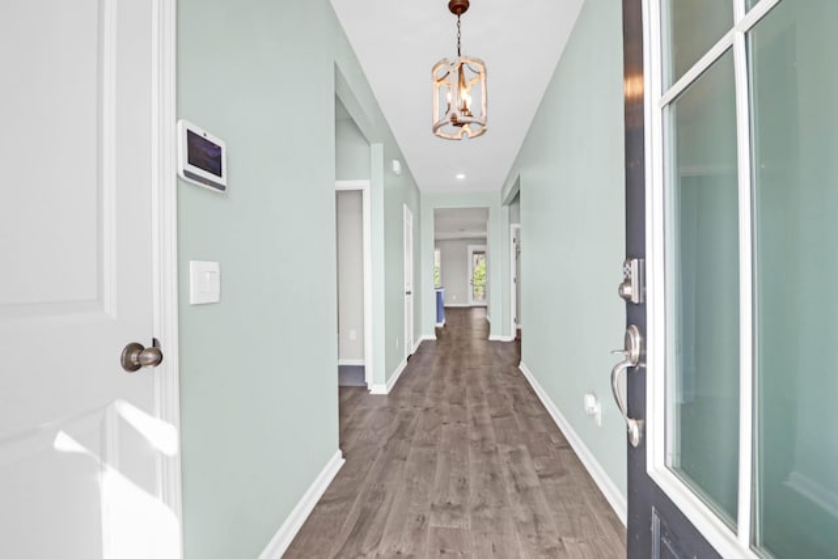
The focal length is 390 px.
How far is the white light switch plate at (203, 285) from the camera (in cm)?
106.2
